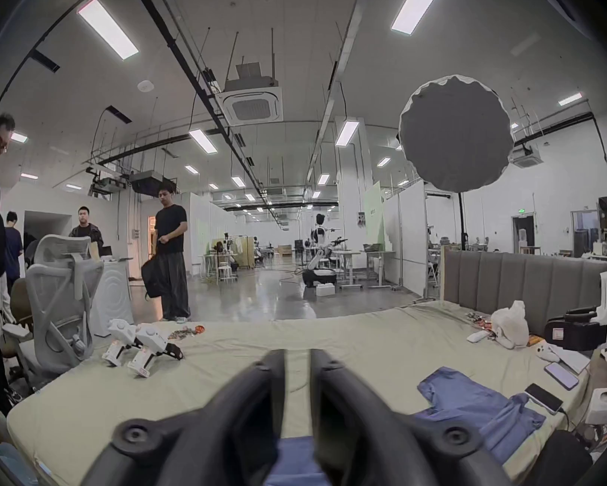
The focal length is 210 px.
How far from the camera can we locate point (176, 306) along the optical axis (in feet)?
7.492

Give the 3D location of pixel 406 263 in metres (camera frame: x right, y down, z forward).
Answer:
(1.823, 0.337, 3.447)

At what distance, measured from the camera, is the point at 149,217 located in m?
6.257

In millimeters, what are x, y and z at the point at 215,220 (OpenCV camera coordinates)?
(-3264, -891, 7472)

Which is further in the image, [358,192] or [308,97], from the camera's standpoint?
[358,192]

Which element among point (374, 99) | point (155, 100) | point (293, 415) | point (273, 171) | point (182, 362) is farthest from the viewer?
point (273, 171)

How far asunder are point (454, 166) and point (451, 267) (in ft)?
2.277

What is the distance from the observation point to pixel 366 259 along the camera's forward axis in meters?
5.089

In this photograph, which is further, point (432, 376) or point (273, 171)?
point (273, 171)

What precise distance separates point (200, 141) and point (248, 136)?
3.281 m

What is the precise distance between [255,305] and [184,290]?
122.3 centimetres

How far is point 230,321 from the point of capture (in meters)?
2.525

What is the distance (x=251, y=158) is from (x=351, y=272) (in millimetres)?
6364

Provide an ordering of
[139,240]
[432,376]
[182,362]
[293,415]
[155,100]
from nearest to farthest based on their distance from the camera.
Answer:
[293,415] → [432,376] → [182,362] → [155,100] → [139,240]

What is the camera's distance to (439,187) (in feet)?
4.353

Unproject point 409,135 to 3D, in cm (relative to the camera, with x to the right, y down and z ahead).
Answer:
(70.4, -72.7, 118.8)

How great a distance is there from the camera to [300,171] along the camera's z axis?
27.528ft

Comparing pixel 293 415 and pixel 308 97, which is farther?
pixel 308 97

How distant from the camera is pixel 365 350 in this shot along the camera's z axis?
0.755m

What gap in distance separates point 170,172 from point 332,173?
19.401ft

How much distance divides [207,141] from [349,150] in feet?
14.298

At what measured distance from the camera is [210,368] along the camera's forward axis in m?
0.632

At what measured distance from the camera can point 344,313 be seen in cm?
264.0
